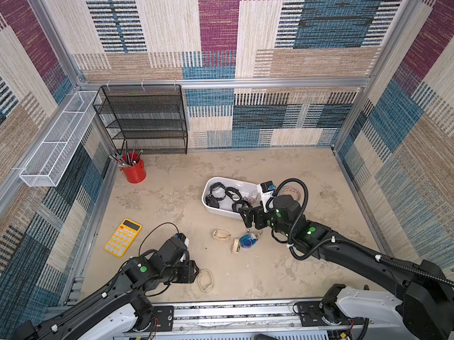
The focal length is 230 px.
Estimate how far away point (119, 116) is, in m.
1.102
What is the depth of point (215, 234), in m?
0.907
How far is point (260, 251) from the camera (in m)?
0.891
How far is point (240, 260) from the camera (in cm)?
87.1
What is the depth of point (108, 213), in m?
1.018
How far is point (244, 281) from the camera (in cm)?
82.8
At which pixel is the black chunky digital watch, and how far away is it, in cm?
(211, 201), 96.2 cm
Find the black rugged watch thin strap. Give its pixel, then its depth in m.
(218, 190), 1.068 m
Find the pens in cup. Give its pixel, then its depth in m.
(126, 161), 1.067 m
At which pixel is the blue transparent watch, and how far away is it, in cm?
(247, 240), 85.4 cm
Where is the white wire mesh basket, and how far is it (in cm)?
(81, 109), 91.6 cm
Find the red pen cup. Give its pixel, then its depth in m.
(136, 173), 1.103 m
